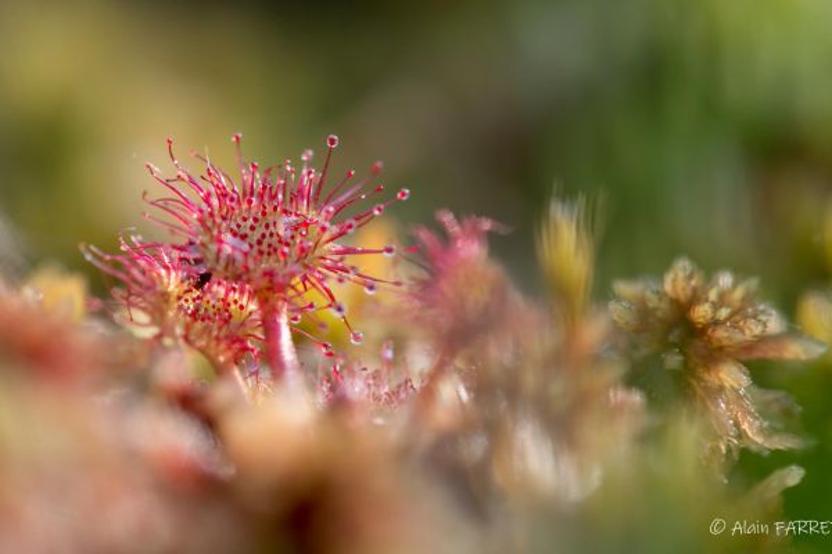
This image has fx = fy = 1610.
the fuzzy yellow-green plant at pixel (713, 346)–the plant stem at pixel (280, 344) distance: 3 centimetres
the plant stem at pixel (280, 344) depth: 10 centimetres
